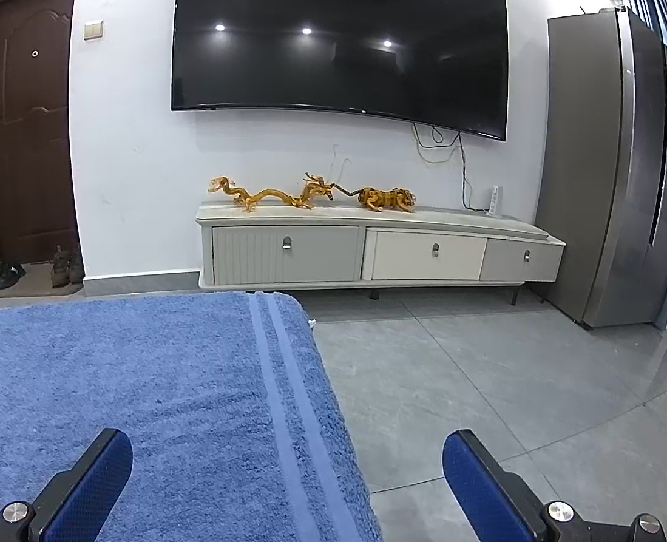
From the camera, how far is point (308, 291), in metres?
1.70
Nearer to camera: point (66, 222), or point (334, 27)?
point (334, 27)
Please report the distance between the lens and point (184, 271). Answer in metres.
1.59
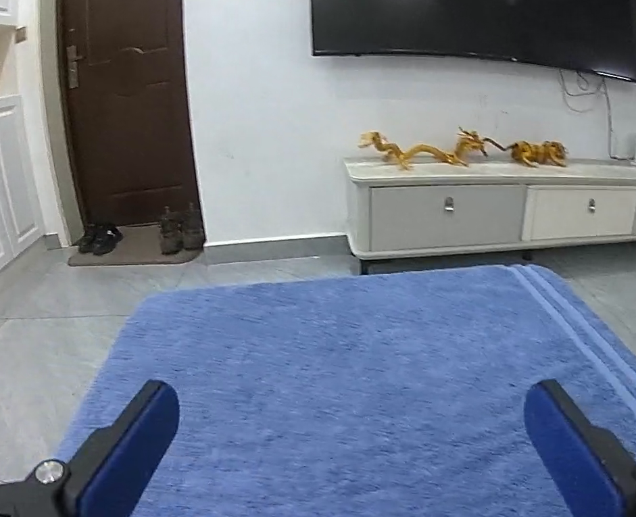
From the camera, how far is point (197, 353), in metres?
0.43
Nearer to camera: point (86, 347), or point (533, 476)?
point (533, 476)
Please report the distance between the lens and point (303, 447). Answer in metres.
0.31
